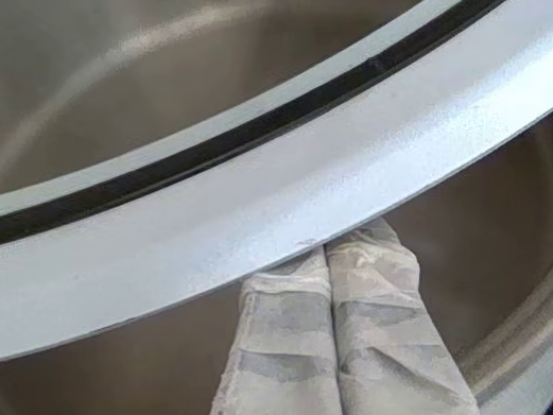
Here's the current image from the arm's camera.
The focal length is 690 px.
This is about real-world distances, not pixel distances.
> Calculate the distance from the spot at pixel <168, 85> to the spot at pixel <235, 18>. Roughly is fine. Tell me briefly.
They're about 2 inches apart.
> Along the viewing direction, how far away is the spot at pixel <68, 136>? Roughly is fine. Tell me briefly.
15 inches from the camera.
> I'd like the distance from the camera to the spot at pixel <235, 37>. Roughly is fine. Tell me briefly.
Maybe 15 inches.
